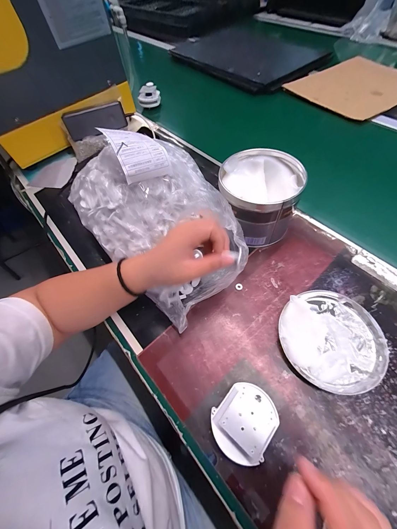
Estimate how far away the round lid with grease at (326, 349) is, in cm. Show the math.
Edge pixels: (280, 342), (387, 342)
True size ~ 14.1 cm
Size in the image = 387 - 280 = 107 px
Focal length ~ 220 px
Depth = focal length * true size / size in the image = 220 * 14.1 / 107 = 29.0 cm
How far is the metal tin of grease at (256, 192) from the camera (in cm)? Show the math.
Edge pixels: (260, 148), (260, 248)
True size ~ 16.8 cm
Size in the image = 248 - 148 = 100 px
Depth = focal length * true size / size in the image = 220 * 16.8 / 100 = 37.0 cm
